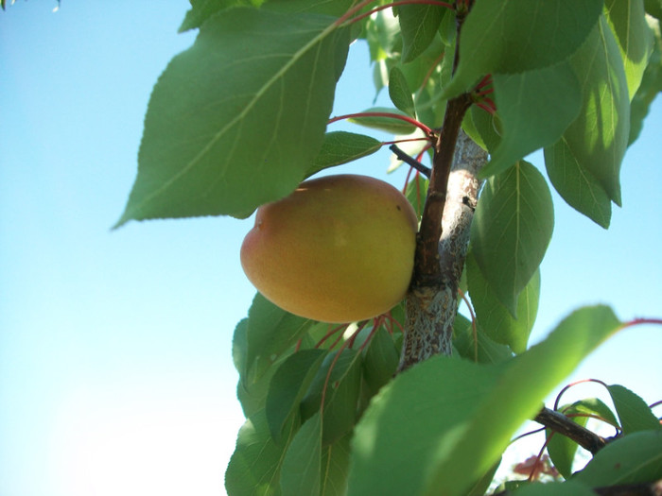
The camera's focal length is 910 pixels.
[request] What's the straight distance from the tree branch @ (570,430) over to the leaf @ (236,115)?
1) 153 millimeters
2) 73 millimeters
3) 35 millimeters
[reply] 1
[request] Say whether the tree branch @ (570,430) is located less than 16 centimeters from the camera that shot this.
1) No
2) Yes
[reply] 1
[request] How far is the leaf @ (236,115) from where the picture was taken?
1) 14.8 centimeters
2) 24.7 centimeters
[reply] 2
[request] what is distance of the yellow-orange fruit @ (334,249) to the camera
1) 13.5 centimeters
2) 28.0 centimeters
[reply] 2
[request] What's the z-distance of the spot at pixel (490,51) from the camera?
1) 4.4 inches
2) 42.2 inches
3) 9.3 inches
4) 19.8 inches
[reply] 3
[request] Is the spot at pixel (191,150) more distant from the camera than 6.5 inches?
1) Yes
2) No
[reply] 1
